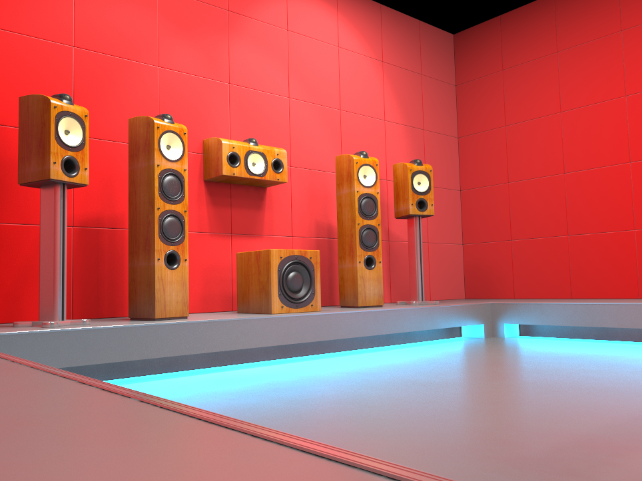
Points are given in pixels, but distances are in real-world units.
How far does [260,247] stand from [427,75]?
2440 mm

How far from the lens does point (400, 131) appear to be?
5.00 m

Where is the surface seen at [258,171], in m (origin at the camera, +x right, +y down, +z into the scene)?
(-0.39, -0.43, 3.73)

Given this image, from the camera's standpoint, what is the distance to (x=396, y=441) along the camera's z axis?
4.90ft

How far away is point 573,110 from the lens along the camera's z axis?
471cm

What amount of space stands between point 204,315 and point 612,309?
248 centimetres

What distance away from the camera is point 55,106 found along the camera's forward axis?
8.51 feet

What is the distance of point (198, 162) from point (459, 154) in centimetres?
277

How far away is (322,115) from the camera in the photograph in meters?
4.43

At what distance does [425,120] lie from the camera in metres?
5.23

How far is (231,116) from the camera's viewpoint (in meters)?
3.89

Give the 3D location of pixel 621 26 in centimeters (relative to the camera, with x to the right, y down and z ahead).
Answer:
(225, -161, 445)

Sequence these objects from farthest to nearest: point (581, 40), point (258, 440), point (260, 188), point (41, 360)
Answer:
point (581, 40), point (260, 188), point (41, 360), point (258, 440)

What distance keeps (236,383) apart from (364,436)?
3.39 ft

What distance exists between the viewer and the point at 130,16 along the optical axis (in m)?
3.48

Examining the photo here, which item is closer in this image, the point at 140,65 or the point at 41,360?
the point at 41,360

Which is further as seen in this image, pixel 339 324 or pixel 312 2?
pixel 312 2

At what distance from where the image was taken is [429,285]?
5103mm

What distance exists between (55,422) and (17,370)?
55 centimetres

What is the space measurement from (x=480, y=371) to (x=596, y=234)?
244 centimetres

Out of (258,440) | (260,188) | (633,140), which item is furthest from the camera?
(633,140)

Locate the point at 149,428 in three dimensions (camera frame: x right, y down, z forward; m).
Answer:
(-0.18, 0.20, 0.62)

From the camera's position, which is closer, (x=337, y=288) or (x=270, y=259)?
(x=270, y=259)
